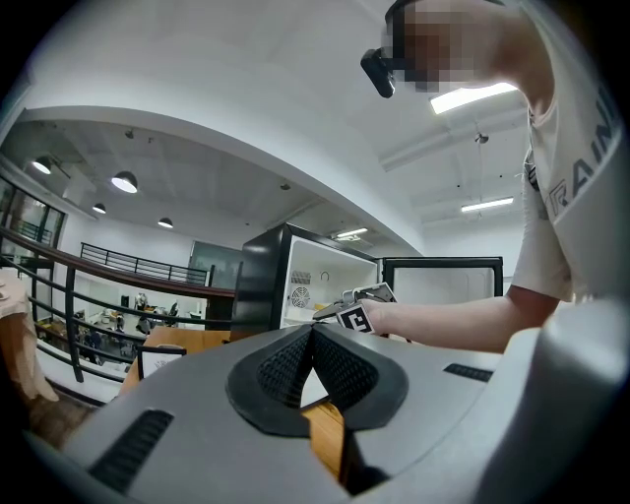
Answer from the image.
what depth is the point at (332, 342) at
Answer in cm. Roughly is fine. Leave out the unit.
8
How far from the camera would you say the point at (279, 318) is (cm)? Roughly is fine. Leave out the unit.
26
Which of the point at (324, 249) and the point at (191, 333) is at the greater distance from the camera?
point at (191, 333)
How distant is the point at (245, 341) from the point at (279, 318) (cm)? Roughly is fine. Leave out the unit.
20
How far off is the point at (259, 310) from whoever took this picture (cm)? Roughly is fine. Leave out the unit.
30
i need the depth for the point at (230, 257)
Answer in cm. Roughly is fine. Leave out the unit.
538
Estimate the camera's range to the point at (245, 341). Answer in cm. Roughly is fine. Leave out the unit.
8
